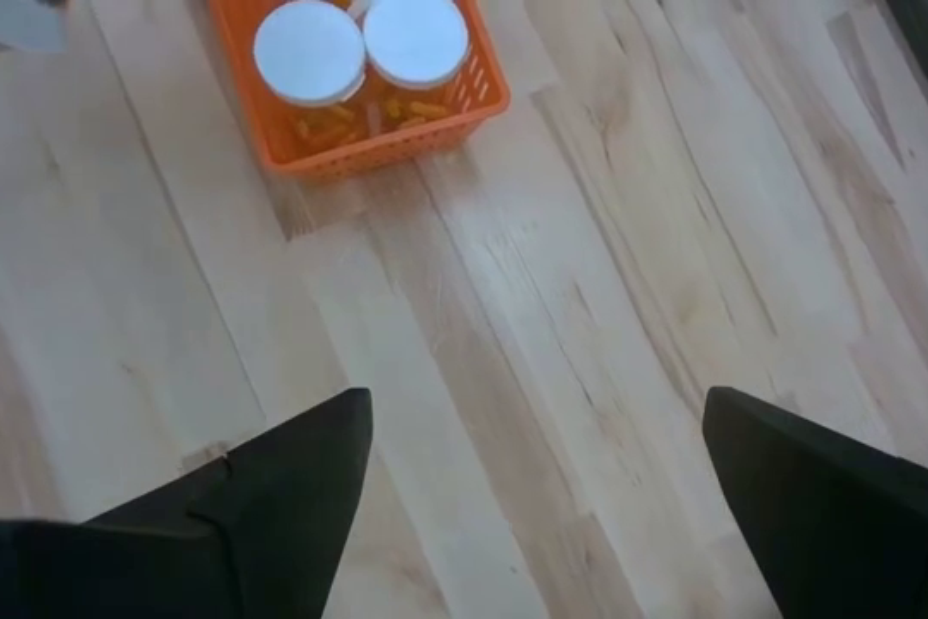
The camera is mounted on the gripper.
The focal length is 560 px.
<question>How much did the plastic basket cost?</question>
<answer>The photo can't show its price.</answer>
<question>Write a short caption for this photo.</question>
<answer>Gripper above a wood-look surface</answer>
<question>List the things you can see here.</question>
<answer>An orange basket, two containers with white lids, dark gripper fingers, a wood-look surface</answer>
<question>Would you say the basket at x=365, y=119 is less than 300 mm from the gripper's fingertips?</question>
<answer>Yep.</answer>
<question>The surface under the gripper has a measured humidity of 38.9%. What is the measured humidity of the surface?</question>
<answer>The surface's measured humidity is 38.9%.</answer>
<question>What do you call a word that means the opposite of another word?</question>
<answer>An antonym</answer>
